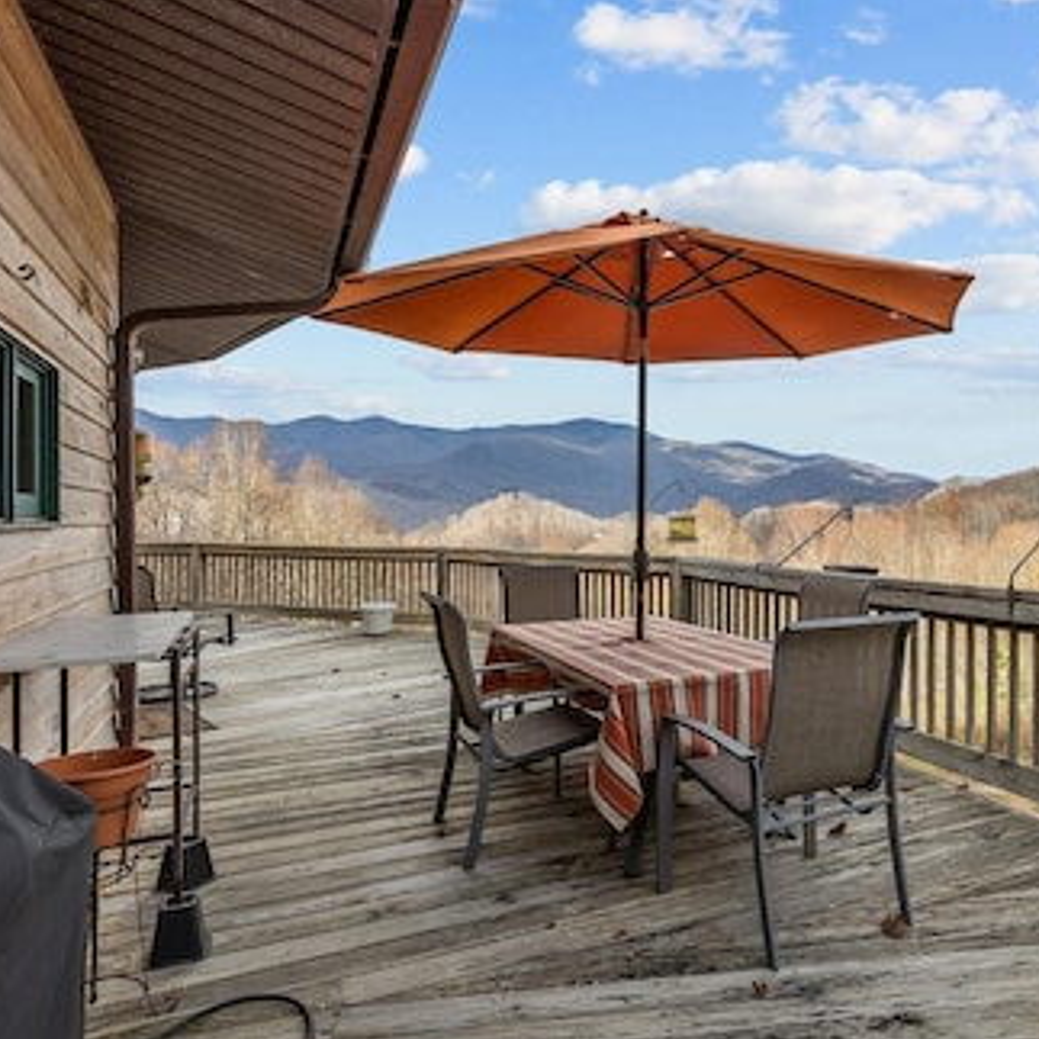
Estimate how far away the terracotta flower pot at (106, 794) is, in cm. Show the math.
Opposite edges: (38, 767), (156, 767)
Real span: about 28.2 cm
Apparent span = 156 - 38 = 118 px
Focal length: about 920 px
Distance from the camera = focal length * real span / apparent span = 920 * 28.2 / 118 = 219.9 cm
